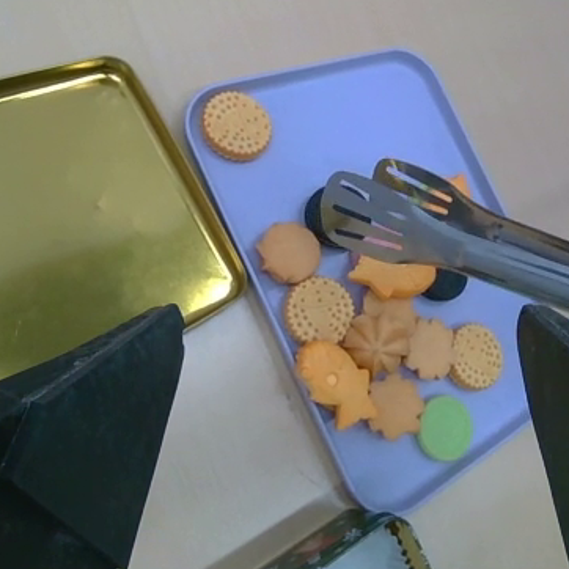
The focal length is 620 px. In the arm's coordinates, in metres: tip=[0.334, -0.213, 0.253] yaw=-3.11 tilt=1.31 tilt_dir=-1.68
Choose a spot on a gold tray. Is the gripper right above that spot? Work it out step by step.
Gold tray: at (40, 209)
Where the gripper would land: (172, 421)
Offset right in the image ~ -0.087 m
Offset up in the image ~ 0.110 m
Image right, in the arm's axes = (cos(yaw), sin(yaw)) = (cos(-3.11), sin(-3.11)) = (-1.000, -0.032)
Image up, in the arm's axes = (-sin(yaw), cos(yaw)) = (0.032, -1.000)
Move = offset right * image right + offset up * image up = -0.087 * (-1.000, -0.032) + 0.110 * (0.032, -1.000) = (0.091, -0.107) m
New position = tip + move = (0.334, -0.213) + (0.091, -0.107) = (0.425, -0.320) m
Distance to move = sqrt(0.091**2 + (-0.107)**2) = 0.140 m
Lined up (within 0.02 m)? 0.140 >= 0.02, so no
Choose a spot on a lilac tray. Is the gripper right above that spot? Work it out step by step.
Lilac tray: at (349, 113)
Where the gripper would land: (172, 421)
Offset right in the image ~ 0.102 m
Offset up in the image ~ 0.228 m
Image right, in the arm's axes = (cos(yaw), sin(yaw)) = (cos(-3.11), sin(-3.11)) = (-1.000, -0.032)
Image up, in the arm's axes = (-sin(yaw), cos(yaw)) = (0.032, -1.000)
Move = offset right * image right + offset up * image up = 0.102 * (-1.000, -0.032) + 0.228 * (0.032, -1.000) = (-0.095, -0.231) m
New position = tip + move = (0.334, -0.213) + (-0.095, -0.231) = (0.239, -0.444) m
Distance to move = sqrt((-0.095)**2 + (-0.231)**2) = 0.250 m
Lined up (within 0.02 m)? 0.250 >= 0.02, so no
